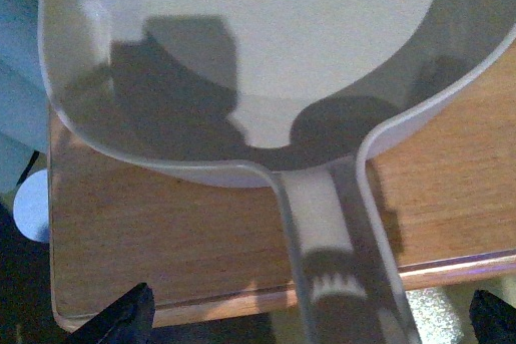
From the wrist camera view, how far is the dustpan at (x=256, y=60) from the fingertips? About 6.3 inches.
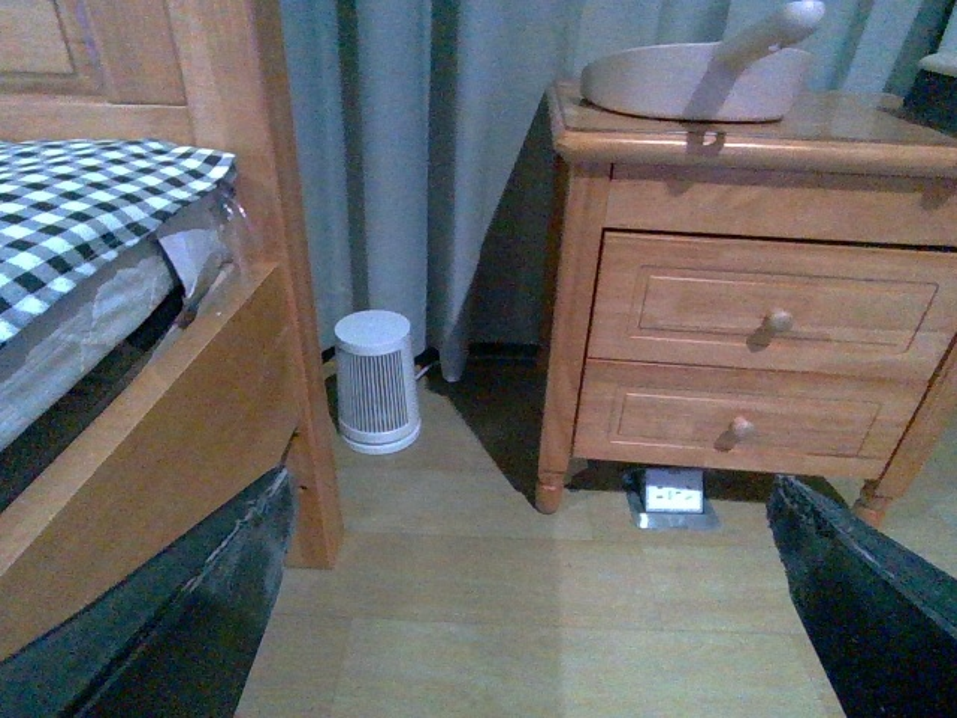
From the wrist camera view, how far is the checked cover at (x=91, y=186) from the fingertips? About 15.2 inches.
